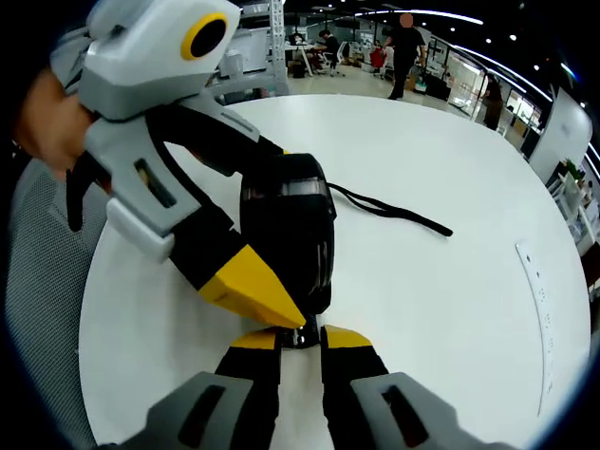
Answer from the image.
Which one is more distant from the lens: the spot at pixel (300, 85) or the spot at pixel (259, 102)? the spot at pixel (300, 85)
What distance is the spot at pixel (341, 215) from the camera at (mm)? approximately 179 millimeters
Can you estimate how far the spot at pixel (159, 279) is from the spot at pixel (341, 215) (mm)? approximately 175 millimeters
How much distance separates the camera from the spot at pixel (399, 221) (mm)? approximately 173 millimeters
